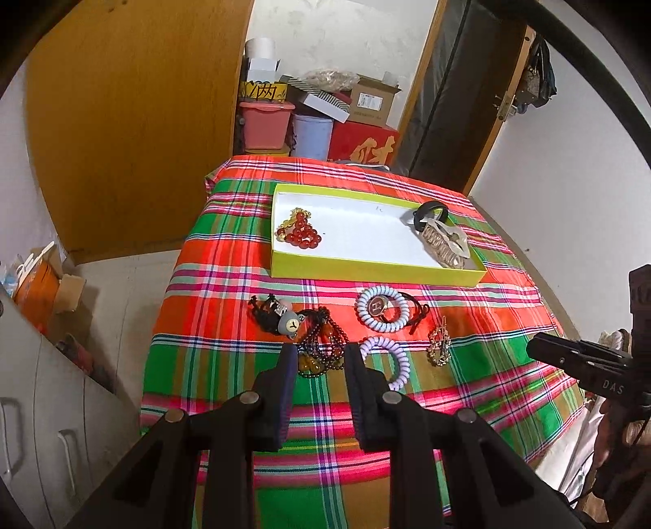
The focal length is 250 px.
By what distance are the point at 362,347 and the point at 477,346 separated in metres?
0.146

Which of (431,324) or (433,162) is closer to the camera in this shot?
(431,324)

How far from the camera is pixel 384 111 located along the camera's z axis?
3.410 ft

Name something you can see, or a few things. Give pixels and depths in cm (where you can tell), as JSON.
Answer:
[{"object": "red bead bracelet", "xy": [300, 235]}, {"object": "white coil tie", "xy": [381, 312]}, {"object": "lilac coil tie", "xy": [387, 358]}, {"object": "beige hair clip", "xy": [446, 247], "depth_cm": 31.2}, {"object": "yellow-green tray", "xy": [379, 269], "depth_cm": 25.6}, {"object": "bear charm tie", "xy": [285, 322]}]

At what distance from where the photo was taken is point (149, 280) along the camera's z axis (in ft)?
2.557

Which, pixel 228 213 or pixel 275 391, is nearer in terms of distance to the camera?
pixel 275 391

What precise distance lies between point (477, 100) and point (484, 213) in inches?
40.28

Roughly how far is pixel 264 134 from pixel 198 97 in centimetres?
38.9

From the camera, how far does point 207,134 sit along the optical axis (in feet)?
1.970

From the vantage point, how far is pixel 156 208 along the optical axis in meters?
0.719

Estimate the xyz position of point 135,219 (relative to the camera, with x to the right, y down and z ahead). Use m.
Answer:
(-0.690, -0.239, 0.710)

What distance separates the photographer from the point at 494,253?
39.6 cm

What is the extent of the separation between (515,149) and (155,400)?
7.511 ft

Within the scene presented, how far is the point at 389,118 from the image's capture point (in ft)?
3.907

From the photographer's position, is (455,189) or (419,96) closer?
(419,96)

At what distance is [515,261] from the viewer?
0.401m

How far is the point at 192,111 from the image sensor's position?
523mm

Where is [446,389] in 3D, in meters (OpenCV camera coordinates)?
(0.116, 0.099, 0.200)
